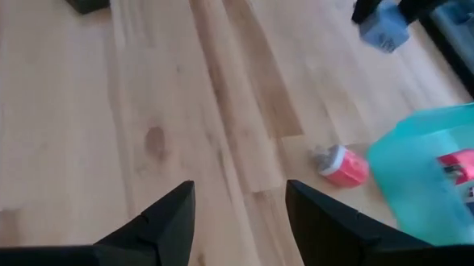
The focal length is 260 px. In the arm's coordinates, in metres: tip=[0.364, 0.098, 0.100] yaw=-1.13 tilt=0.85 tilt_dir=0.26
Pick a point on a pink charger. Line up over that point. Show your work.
Pink charger: pixel (343, 168)
Going straight down, the gripper lands at: (204, 231)
Offset right in the image: about 0.122 m
Offset up in the image: about 0.056 m
Image right, in the arm's axes = (cos(yaw), sin(yaw)) = (cos(-1.13), sin(-1.13)) = (0.427, -0.904)
Image up, in the arm's axes = (-sin(yaw), cos(yaw)) = (0.904, 0.427)
Move = offset right * image right + offset up * image up = 0.122 * (0.427, -0.904) + 0.056 * (0.904, 0.427) = (0.103, -0.086) m
New position = tip + move = (0.364, 0.098) + (0.103, -0.086) = (0.467, 0.012) m
Distance to move = sqrt(0.103^2 + (-0.086)^2) = 0.134 m
Lined up before the move (within 0.02 m)? 0.134 >= 0.02, so no
